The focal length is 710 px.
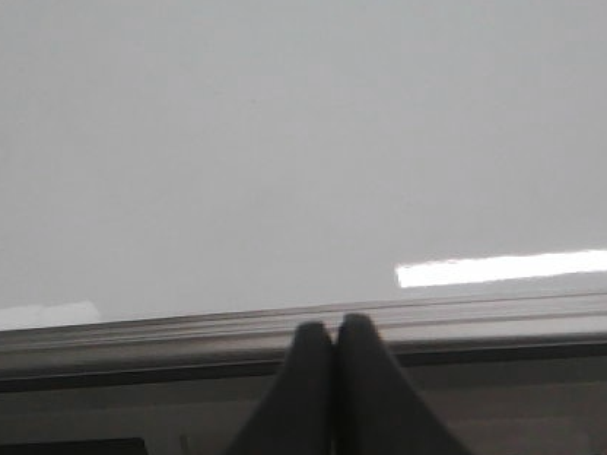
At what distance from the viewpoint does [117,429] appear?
0.376 m

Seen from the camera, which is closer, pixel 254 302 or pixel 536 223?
pixel 536 223

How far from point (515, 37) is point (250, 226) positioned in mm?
139

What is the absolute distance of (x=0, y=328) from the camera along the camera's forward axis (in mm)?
336

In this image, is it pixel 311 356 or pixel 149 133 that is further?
pixel 149 133

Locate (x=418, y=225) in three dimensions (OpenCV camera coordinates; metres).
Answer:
(0.048, -0.001, 0.298)

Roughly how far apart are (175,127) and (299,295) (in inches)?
3.74

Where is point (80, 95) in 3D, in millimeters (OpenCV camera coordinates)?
(-104, -62, 337)

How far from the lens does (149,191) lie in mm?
325

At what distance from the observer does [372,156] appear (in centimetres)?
30.4

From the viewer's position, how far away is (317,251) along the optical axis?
306mm

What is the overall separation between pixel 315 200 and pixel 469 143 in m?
0.069

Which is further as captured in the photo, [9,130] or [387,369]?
[9,130]

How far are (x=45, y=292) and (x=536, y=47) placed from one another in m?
0.240

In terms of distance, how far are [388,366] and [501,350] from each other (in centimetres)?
20.6

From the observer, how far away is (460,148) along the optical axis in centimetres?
29.6

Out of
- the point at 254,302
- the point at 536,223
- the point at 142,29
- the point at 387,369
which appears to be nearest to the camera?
the point at 387,369

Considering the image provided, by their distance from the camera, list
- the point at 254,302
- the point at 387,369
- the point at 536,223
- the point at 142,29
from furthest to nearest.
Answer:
the point at 142,29
the point at 254,302
the point at 536,223
the point at 387,369

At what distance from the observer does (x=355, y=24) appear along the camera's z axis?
1.013ft

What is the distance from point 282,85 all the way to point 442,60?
0.234 ft

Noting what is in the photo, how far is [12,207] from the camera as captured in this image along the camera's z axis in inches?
13.39

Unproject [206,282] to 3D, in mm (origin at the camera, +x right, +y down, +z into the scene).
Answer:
(-42, 24, 316)

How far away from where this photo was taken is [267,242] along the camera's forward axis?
1.022 ft
